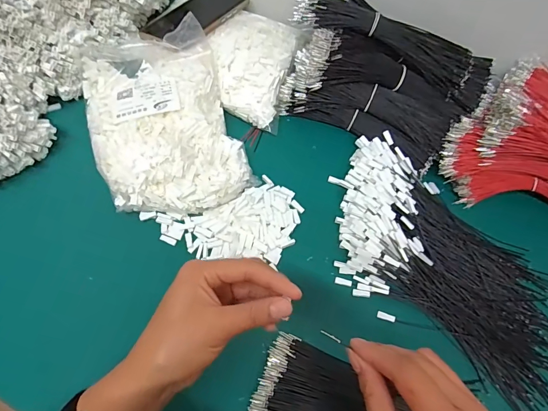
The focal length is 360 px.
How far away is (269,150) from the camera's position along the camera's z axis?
19.74 inches

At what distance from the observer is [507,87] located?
0.458 m

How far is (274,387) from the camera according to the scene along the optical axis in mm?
360

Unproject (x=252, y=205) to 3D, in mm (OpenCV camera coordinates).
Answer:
(-26, 0, 447)

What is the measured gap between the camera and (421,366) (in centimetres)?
22.9

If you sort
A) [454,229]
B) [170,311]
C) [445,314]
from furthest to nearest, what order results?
[454,229]
[445,314]
[170,311]

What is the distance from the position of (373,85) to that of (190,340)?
39.4 centimetres

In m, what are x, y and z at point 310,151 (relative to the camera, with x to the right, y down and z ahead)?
(0.051, -0.074, 0.505)

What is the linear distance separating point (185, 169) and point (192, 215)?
57mm

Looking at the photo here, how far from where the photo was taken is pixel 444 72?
18.46 inches

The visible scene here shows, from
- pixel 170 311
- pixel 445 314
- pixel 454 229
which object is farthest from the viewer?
pixel 454 229

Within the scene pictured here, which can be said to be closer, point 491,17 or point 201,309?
point 201,309

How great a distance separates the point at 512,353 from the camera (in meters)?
0.405

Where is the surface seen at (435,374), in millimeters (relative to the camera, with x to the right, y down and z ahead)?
(102, 106, 227)

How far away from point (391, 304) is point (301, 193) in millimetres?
174

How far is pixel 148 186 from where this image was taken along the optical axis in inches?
16.40

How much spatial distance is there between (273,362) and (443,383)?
192 millimetres

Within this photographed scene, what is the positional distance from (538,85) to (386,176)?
0.205m

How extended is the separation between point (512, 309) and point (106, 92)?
1.830 ft

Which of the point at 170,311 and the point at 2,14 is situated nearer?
the point at 170,311

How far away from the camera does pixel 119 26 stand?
517 millimetres

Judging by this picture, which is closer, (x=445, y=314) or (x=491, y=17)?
(x=445, y=314)

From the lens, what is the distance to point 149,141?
0.423 m
